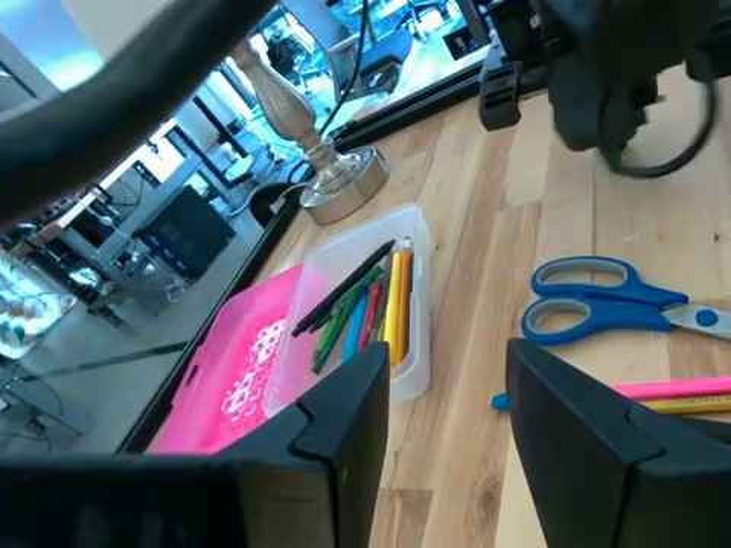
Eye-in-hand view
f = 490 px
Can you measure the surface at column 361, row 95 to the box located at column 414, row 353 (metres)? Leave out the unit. 3.183
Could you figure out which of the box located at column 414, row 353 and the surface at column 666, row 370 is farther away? box located at column 414, row 353
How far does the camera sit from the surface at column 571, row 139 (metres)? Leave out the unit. 0.312
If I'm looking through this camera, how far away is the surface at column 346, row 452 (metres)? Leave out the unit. 0.065
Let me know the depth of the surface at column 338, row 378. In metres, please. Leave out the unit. 0.085
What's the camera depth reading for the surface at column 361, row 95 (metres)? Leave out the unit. 3.270
